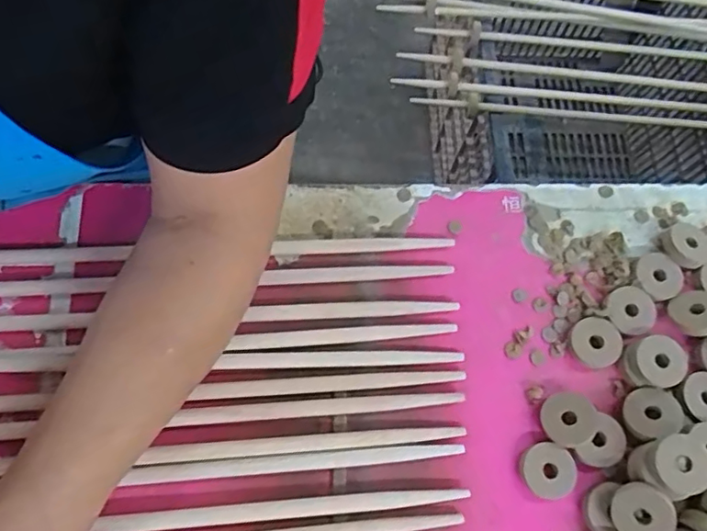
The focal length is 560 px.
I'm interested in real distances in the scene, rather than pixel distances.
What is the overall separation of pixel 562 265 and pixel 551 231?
2.8 cm

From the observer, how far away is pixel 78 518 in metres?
0.306

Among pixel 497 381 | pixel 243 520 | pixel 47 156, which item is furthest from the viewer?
pixel 497 381

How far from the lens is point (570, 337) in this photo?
0.397 m

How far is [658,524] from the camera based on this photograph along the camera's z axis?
13.35 inches

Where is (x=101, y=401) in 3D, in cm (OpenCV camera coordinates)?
(-13.6, 7.4, 30.3)

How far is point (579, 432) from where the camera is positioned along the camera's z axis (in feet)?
1.203

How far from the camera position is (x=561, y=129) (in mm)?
1198

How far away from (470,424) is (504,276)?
110 millimetres

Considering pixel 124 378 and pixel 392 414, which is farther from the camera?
pixel 392 414

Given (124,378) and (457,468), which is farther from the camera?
(457,468)

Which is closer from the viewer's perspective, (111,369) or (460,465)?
(111,369)

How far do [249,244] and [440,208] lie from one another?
0.167 metres

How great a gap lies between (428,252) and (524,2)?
0.548m

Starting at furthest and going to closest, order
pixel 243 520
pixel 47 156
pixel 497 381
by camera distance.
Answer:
pixel 497 381
pixel 243 520
pixel 47 156

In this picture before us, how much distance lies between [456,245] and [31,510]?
1.006ft

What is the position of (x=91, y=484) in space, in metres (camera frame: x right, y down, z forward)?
(-0.143, 0.119, 0.306)

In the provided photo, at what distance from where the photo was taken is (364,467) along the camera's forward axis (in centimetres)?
36.6

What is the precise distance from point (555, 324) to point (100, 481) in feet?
1.019

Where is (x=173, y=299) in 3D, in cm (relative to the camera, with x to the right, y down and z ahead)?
(-10.0, 1.9, 31.3)

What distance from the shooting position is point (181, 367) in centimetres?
32.6

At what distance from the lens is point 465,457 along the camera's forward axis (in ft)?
1.207

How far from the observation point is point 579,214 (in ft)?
1.410
